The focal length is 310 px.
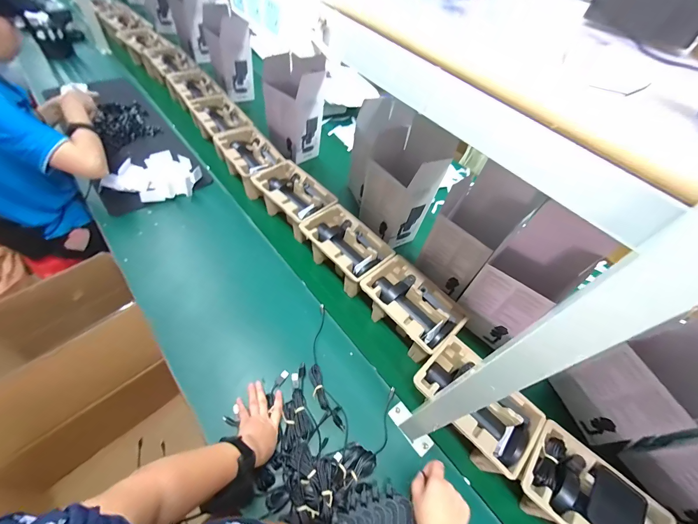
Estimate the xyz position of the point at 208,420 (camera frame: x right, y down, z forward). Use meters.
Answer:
(-0.276, 0.311, 0.602)

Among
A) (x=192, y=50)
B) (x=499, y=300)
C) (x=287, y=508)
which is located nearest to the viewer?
(x=287, y=508)

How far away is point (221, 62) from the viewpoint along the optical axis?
117.6 cm

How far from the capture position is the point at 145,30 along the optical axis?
1.308m

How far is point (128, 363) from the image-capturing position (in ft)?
2.622

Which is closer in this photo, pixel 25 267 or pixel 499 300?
pixel 499 300

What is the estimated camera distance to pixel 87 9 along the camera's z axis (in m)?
1.326

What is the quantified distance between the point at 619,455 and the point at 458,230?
59.3cm

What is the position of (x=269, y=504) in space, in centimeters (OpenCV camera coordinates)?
(-13.5, 41.0, 52.1)

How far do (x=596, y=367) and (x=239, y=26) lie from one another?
57.83 inches

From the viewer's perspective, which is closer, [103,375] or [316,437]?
[316,437]

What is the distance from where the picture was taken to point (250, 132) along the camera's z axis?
3.313 ft

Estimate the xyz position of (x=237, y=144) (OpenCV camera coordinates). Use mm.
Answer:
(-356, -375, 981)

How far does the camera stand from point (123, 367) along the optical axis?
79.5cm

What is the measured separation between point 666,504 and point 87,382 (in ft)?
4.173

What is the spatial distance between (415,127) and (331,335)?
566 mm

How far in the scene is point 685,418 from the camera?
19.64 inches

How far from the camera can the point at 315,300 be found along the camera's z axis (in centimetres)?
77.7

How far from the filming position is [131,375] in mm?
814

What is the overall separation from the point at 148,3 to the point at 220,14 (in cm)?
78.0

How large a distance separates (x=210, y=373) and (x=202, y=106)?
0.888 meters

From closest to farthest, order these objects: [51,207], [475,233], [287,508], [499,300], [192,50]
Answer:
[287,508] < [499,300] < [475,233] < [51,207] < [192,50]

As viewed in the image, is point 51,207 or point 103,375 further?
point 51,207
